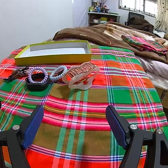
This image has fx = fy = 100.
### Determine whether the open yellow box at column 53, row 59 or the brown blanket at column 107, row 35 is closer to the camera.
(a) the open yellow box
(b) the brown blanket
a

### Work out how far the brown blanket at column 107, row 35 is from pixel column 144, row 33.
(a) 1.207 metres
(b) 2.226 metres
a

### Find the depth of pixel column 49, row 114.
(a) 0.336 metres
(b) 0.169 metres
b

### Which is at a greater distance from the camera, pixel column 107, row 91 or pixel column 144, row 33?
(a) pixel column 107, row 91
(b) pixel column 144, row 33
b

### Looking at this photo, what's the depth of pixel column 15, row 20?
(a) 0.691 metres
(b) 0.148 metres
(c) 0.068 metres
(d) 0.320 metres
a

